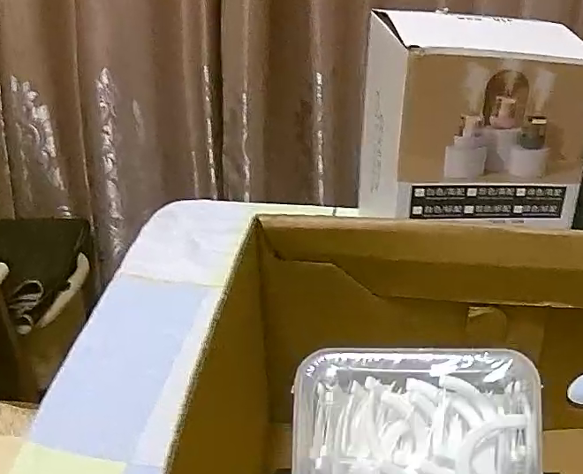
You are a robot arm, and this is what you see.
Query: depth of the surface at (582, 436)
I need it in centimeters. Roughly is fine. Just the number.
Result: 34
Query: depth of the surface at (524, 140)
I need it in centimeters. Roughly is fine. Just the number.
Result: 40
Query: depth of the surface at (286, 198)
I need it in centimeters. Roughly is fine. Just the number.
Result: 147
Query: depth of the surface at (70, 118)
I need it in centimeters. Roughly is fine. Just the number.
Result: 151
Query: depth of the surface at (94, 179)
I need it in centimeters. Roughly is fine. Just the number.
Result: 155
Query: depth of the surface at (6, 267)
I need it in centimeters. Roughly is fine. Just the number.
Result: 122
